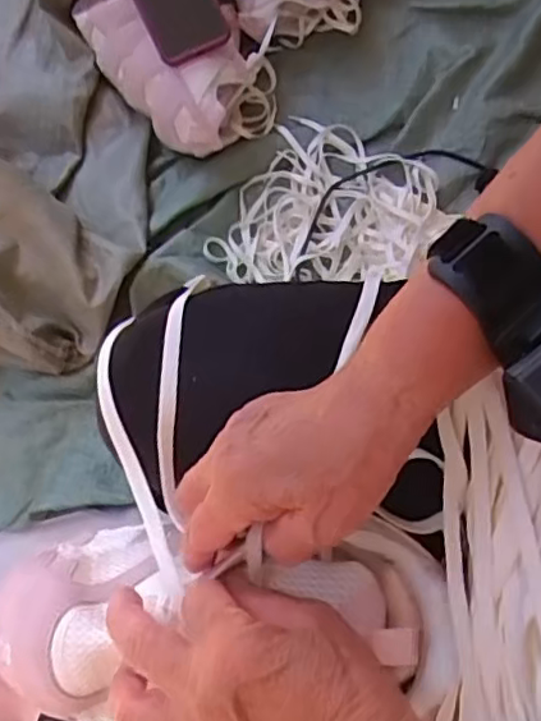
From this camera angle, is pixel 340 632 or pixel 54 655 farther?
pixel 54 655

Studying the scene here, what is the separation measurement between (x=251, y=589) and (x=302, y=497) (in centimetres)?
7.6

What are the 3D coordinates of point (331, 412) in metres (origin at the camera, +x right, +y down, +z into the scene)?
(0.025, 0.021, 0.292)

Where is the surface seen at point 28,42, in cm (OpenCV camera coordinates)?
(-29.2, -38.6, 87.6)

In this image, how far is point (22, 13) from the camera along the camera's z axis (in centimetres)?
85.3

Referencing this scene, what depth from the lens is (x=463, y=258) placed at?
28.0 centimetres

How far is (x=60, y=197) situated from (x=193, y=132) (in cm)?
17.9

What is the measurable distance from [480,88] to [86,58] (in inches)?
19.06

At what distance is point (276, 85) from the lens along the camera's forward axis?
913 mm

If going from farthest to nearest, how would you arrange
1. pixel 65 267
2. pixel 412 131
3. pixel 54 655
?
pixel 412 131
pixel 65 267
pixel 54 655

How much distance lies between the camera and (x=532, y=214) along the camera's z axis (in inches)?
11.06

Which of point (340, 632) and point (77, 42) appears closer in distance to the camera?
point (340, 632)

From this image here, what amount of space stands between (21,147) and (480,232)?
2.420ft

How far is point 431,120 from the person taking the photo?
34.22 inches

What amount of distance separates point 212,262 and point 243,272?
1.44 inches

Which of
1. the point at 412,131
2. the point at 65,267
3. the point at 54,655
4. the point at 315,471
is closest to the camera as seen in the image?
the point at 315,471

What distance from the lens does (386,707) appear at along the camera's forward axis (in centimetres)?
27.9

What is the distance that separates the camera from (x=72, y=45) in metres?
0.878

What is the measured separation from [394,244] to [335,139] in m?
0.202

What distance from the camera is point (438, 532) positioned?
0.378m

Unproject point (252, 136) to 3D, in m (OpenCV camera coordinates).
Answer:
(-0.022, -0.280, 0.892)

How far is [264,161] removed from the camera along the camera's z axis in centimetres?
88.0

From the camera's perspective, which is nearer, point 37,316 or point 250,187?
point 37,316
